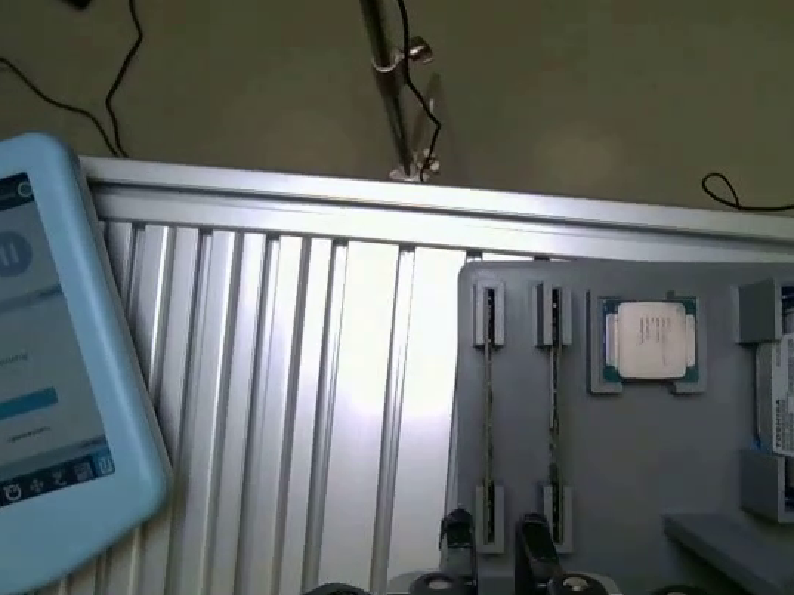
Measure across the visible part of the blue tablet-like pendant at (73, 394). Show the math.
True span ≈ 21.5 cm
Edges: (73, 154), (73, 570)
Apparent span = 570 - 154 = 416 px
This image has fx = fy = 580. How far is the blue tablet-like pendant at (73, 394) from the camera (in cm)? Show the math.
Distance from the camera = focal length * true span / apparent span = 580 * 21.5 / 416 = 30.0 cm
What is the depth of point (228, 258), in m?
0.336
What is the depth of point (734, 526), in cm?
30.0
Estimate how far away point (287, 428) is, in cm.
33.5
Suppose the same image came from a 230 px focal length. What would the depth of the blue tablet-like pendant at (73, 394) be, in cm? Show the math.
Distance from the camera = focal length * true span / apparent span = 230 * 21.5 / 416 = 11.9 cm
